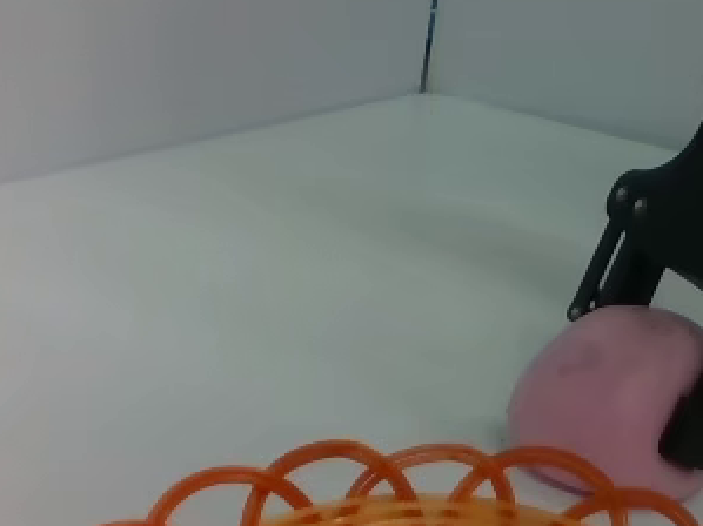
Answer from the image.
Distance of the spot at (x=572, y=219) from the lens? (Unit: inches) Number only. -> 26.8
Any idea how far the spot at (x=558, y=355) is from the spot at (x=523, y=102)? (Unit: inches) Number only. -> 19.2
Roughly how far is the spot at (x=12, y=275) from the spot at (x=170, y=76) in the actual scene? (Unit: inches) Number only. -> 7.6
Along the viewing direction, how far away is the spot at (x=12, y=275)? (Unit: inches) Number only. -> 20.4
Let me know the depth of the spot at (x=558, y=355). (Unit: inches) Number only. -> 16.2
